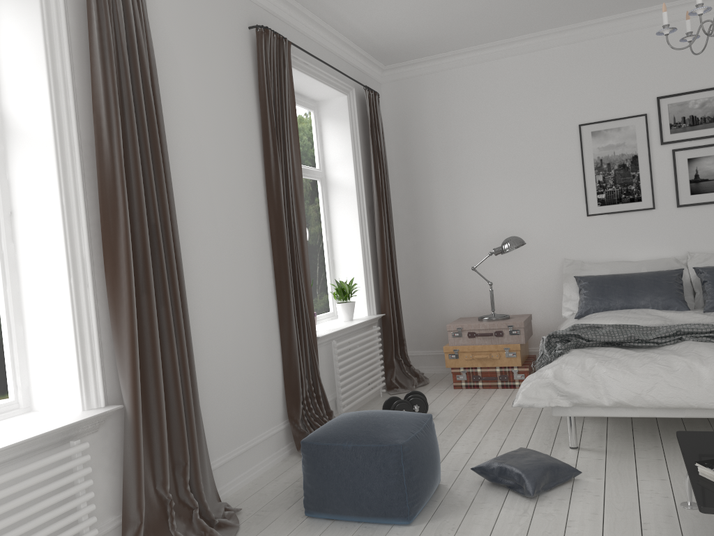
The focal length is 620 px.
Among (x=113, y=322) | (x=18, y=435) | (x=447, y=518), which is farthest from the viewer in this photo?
(x=447, y=518)

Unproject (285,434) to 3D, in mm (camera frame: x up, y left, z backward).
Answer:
(-1047, 450, -3892)

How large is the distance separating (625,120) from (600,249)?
112 centimetres

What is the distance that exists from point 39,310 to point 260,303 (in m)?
1.39

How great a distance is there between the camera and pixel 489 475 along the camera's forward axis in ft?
10.0

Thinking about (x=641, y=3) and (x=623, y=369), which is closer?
(x=623, y=369)

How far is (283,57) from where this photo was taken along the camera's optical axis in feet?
13.4

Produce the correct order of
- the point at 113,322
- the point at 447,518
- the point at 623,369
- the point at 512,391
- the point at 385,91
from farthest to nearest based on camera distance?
the point at 385,91, the point at 512,391, the point at 623,369, the point at 447,518, the point at 113,322

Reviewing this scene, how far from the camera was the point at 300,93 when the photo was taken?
5.17 m

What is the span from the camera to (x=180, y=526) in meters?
2.66

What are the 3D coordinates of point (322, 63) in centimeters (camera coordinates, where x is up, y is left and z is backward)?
(162, 27, -489)

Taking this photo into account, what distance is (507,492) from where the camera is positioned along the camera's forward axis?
299cm

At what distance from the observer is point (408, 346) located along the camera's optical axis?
20.2ft

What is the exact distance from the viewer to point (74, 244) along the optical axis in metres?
2.53

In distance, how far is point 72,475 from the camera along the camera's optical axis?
2.27 metres

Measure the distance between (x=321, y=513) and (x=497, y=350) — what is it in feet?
8.76

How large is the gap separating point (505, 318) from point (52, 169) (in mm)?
3790

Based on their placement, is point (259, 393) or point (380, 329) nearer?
point (259, 393)

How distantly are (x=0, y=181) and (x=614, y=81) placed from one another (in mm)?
4777

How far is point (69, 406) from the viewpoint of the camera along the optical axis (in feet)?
8.32

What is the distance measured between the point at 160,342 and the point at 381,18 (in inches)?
128

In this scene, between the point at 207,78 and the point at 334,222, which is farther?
the point at 334,222

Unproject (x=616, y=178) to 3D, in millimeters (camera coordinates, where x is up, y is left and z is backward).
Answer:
(775, -2247, -5351)
